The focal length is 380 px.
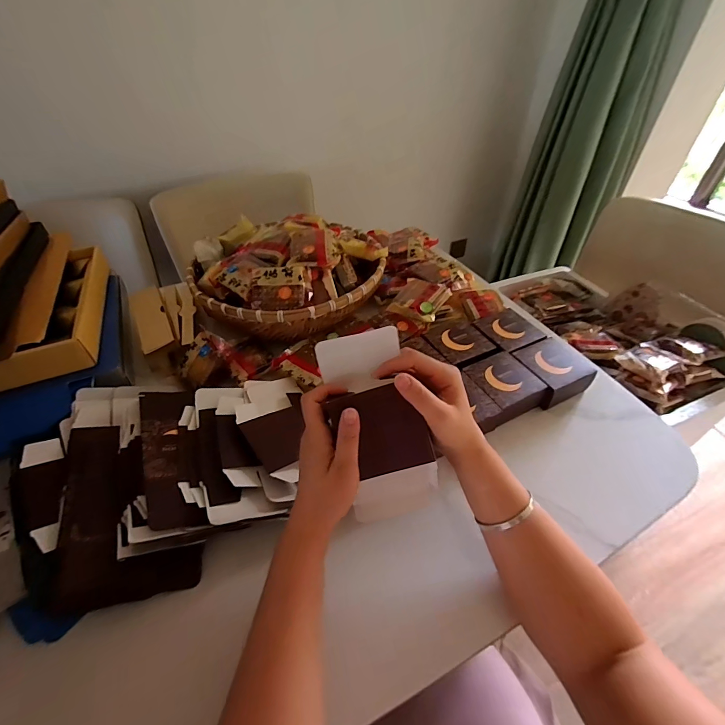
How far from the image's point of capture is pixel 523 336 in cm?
61.9

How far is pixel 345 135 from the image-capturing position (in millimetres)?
1393

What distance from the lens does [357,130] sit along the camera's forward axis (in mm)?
1389

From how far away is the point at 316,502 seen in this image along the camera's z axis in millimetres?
343

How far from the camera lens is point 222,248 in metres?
0.720

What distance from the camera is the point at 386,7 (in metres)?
1.186

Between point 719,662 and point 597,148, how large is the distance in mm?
1360

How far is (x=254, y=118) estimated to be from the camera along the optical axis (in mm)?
1319

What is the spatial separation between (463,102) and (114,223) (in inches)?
48.58

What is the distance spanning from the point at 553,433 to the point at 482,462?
229 mm

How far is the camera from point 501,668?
22.47 inches

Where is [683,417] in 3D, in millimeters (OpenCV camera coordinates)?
(553, 94, 690)

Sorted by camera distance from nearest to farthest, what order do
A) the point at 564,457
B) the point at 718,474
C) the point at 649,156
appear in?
the point at 564,457
the point at 649,156
the point at 718,474

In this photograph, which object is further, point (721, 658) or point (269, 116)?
point (269, 116)

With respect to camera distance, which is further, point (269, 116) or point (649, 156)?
point (269, 116)

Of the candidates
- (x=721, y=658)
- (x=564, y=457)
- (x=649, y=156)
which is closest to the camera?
(x=564, y=457)

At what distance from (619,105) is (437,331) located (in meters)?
0.979

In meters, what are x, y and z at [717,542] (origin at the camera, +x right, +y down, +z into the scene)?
(0.986, 0.498, 1.129)

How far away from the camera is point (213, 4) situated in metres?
1.070

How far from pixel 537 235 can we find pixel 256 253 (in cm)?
105.0

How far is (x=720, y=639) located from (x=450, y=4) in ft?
6.316

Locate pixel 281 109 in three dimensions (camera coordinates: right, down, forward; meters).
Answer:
(-0.300, -0.920, 1.326)
